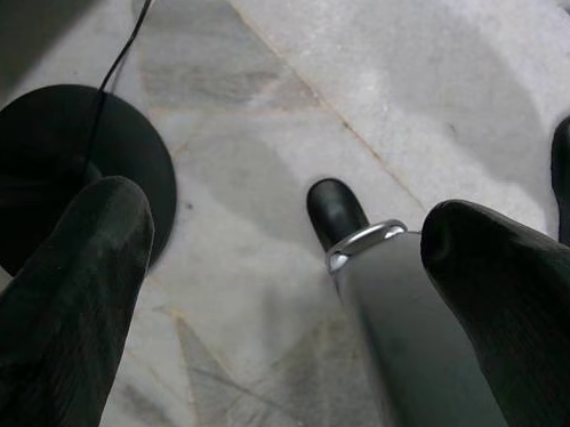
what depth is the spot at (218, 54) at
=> Roughly 23.3 in.
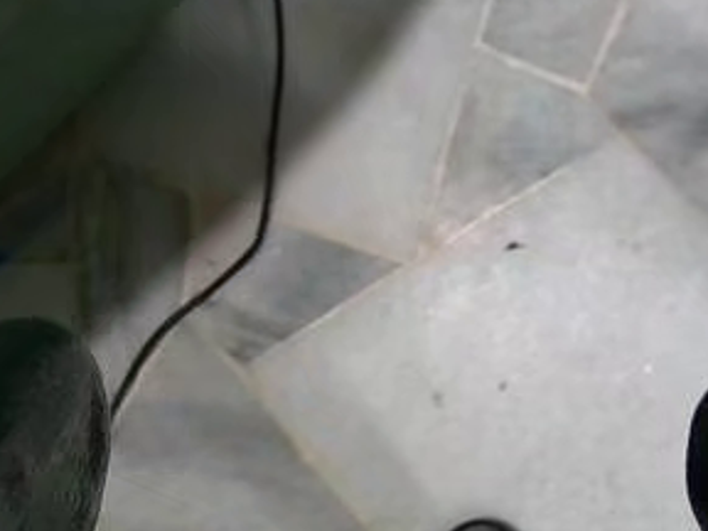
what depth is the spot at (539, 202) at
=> Roughly 25.1 in.
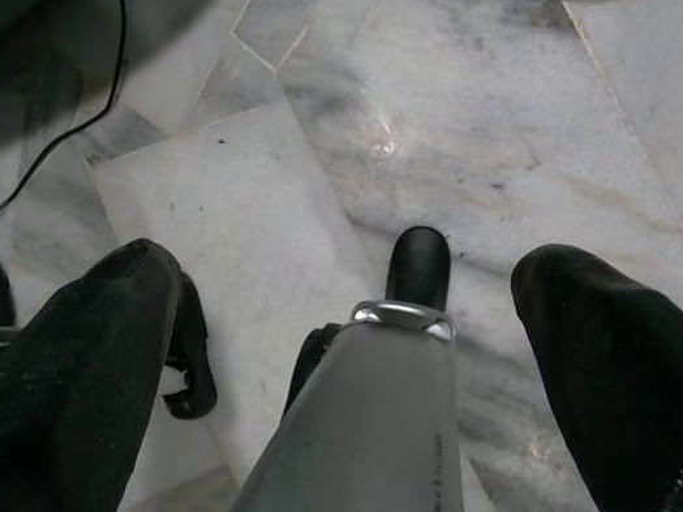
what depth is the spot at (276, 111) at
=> Roughly 24.8 in.
